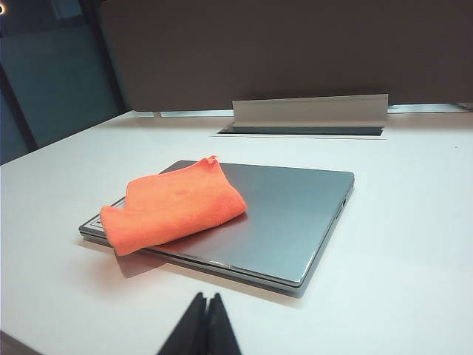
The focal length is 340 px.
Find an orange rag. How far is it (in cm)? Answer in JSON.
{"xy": [170, 206], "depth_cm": 41.9}
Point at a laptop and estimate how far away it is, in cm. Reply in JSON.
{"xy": [270, 248], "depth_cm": 35.3}
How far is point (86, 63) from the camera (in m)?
2.532
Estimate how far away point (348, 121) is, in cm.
73.9
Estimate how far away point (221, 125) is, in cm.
87.1
